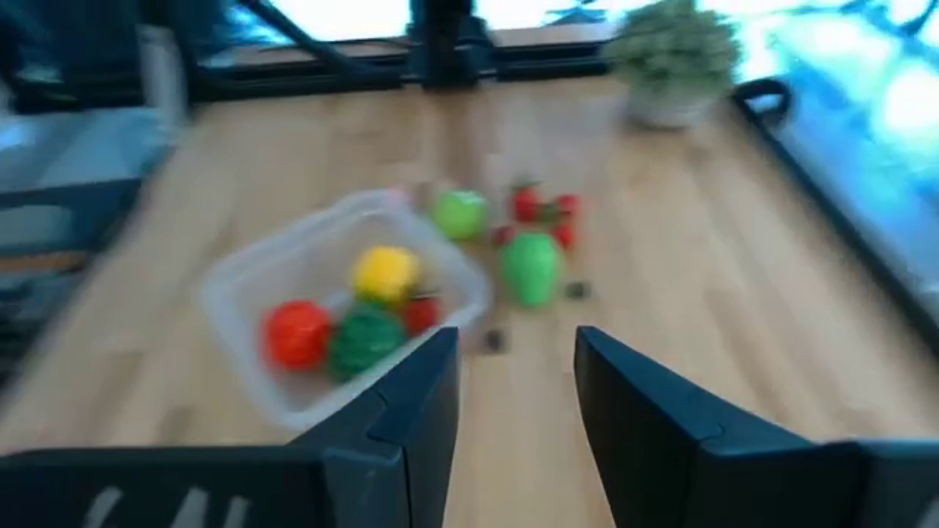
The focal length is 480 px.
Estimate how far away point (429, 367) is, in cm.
8.3
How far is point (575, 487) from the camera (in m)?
0.32
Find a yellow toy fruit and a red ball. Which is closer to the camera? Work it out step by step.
Yellow toy fruit: pixel (386, 269), depth ≈ 39.4 cm
Red ball: pixel (298, 324), depth ≈ 35.4 cm
Comparison: 35.4 < 39.4
Answer: red ball
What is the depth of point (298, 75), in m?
0.71
